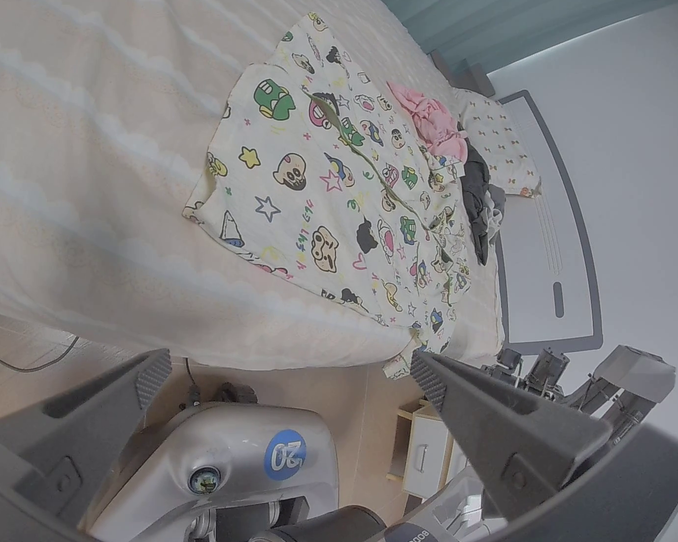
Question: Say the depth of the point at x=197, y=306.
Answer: That's 17.2 centimetres.

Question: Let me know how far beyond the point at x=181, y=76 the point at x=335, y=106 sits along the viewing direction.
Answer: by 14.6 centimetres

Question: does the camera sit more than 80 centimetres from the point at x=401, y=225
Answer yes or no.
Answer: no

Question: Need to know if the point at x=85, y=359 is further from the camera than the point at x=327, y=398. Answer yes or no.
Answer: no

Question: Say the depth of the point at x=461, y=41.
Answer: It's 123.3 centimetres away.

